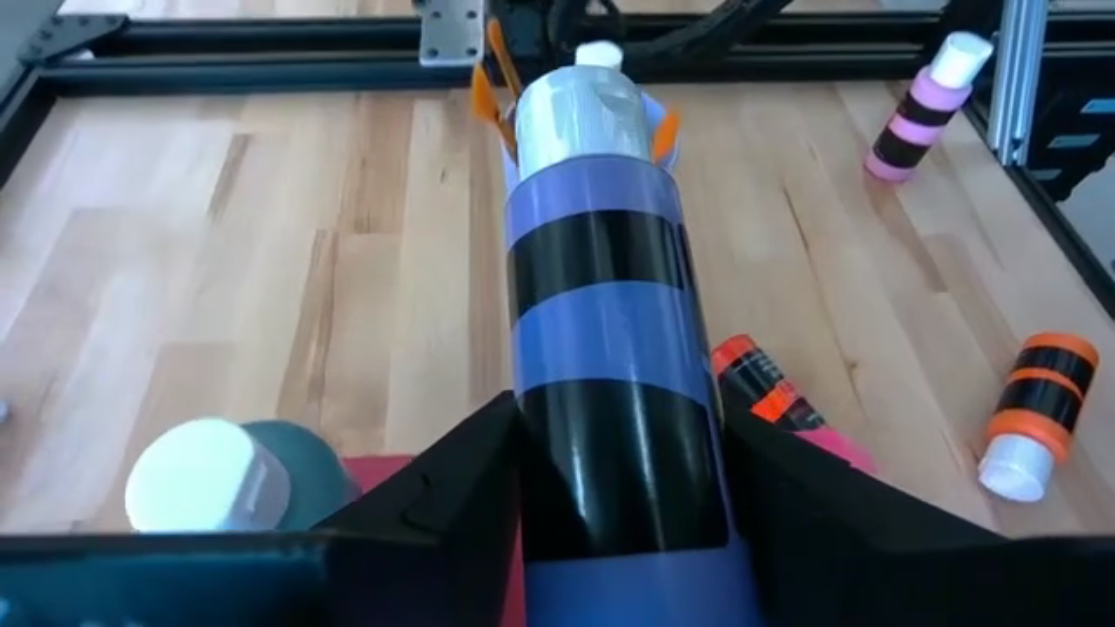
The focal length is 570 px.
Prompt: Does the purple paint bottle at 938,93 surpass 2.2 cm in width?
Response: Yes.

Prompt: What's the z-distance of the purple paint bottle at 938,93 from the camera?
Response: 357 mm.

